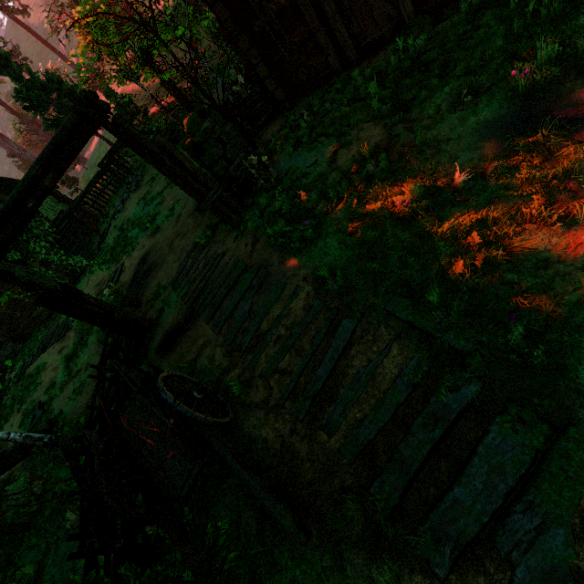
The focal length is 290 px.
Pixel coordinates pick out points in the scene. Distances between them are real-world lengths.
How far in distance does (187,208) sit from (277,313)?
284 inches

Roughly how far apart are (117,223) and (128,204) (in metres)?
1.15

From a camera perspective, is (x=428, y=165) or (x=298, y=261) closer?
(x=428, y=165)

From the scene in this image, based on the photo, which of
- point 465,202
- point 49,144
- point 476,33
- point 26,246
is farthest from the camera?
point 26,246

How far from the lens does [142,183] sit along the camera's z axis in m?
16.1

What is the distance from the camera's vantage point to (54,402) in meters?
9.48

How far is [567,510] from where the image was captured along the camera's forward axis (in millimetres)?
1982

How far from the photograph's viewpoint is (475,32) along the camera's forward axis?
469 cm

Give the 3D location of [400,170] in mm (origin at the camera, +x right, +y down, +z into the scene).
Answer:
(1629, -1835, 4398)

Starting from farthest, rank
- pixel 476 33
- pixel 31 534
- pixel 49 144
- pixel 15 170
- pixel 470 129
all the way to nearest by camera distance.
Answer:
pixel 15 170 > pixel 31 534 > pixel 49 144 > pixel 476 33 > pixel 470 129

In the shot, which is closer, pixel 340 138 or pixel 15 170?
pixel 340 138

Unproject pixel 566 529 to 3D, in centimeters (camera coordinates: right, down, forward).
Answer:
(183, 159, 195)

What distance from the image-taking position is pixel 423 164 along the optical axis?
4090mm

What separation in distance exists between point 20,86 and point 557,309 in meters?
29.8

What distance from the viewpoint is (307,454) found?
3309 millimetres

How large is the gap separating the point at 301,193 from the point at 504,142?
296cm

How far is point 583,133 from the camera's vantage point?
3.00 m

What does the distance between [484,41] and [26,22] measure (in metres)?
94.9

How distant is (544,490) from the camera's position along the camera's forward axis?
209 cm

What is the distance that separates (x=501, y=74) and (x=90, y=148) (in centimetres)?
5621

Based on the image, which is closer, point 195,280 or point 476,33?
point 476,33

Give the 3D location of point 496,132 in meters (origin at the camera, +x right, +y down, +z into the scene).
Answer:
(2.57, -2.00, 3.66)

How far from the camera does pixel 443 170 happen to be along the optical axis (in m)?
3.89
